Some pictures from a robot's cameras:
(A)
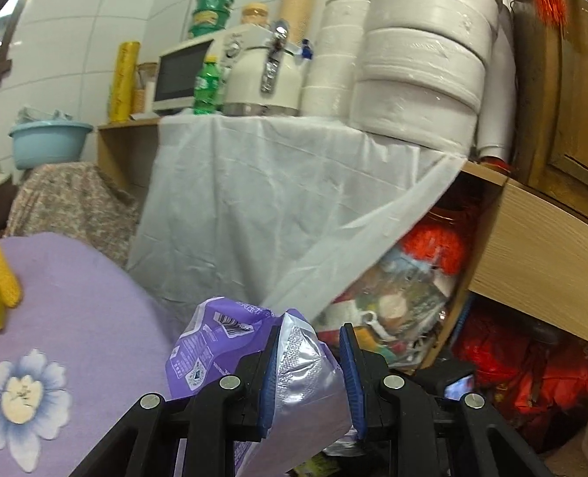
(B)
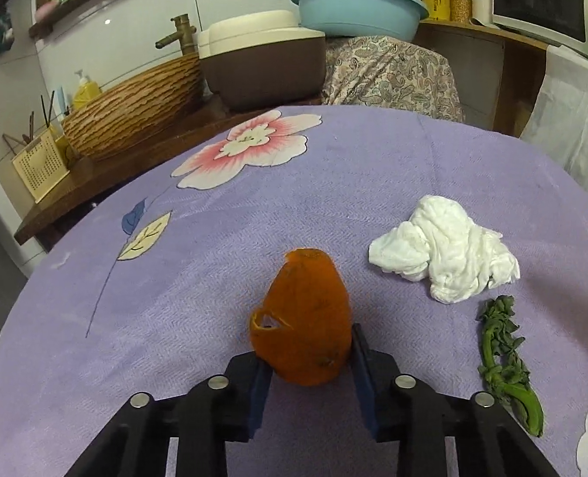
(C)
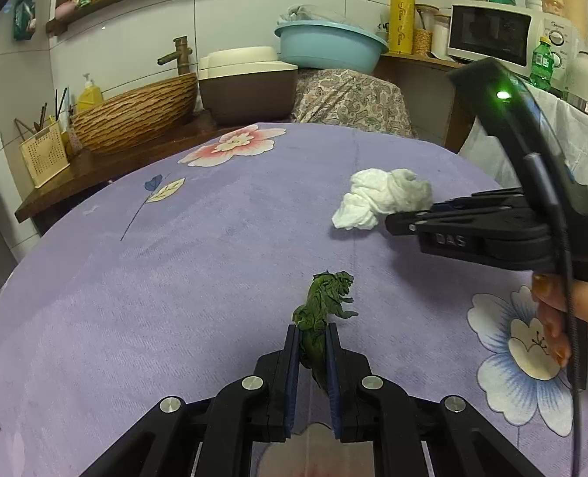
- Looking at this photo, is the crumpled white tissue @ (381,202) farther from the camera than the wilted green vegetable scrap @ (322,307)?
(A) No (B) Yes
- B
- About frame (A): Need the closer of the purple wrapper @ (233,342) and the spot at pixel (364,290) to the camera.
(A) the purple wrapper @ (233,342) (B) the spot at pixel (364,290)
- A
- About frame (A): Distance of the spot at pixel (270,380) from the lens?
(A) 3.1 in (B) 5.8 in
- A
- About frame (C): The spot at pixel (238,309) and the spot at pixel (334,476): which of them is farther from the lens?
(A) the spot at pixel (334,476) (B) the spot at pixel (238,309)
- B
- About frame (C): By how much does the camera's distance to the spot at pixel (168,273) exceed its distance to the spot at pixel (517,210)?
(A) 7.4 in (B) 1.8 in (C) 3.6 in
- C
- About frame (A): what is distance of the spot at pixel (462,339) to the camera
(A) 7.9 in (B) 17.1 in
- B
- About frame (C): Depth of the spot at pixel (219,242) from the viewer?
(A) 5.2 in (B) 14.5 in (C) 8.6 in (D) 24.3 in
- C
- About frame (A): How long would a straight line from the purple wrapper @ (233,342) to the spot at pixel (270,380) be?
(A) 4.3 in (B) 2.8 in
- B
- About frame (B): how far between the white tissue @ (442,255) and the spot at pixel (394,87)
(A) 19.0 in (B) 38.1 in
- A
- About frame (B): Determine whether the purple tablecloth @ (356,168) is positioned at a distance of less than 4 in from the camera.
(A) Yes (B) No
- B
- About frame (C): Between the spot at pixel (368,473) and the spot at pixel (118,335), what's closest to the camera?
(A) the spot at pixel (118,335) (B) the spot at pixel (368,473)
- B
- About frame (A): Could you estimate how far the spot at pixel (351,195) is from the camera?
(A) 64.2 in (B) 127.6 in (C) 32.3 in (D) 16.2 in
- D
